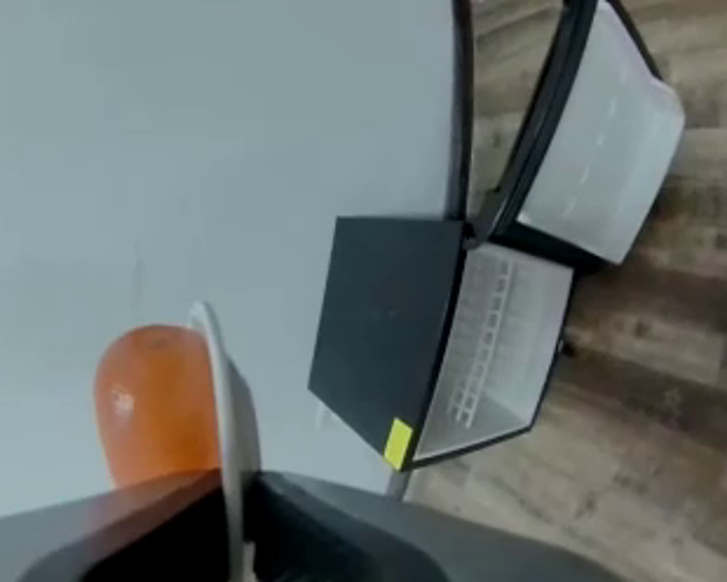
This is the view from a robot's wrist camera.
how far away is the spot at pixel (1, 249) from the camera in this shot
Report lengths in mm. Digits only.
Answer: 408
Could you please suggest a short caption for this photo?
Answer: Gripper near an orange object and dark-edged containers
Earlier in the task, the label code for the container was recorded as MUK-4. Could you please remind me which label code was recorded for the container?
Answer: The recorded label code was MUK-4.
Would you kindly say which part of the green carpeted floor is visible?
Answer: The floor is brown and wood-look, not green carpet.
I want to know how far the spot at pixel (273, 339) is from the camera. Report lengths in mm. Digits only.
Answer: 772
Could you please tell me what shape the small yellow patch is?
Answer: The yellow patch is roughly rectangular.
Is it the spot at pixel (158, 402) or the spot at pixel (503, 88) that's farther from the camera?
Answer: spot at pixel (503, 88)
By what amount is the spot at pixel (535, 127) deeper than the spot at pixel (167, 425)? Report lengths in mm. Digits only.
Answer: 348
